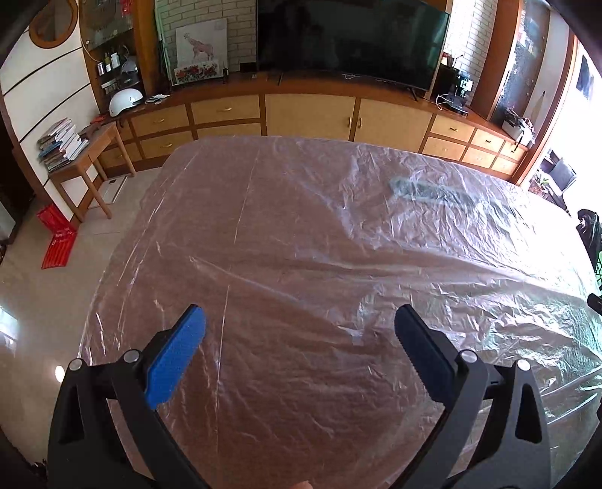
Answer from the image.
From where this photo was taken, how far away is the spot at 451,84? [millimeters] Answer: 1099 mm
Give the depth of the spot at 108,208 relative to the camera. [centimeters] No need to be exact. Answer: 108 cm
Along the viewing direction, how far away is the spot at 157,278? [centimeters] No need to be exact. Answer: 12 cm
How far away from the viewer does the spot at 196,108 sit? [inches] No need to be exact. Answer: 44 in
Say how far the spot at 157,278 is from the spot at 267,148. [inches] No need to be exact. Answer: 6 in
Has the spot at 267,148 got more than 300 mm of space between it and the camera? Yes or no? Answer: no
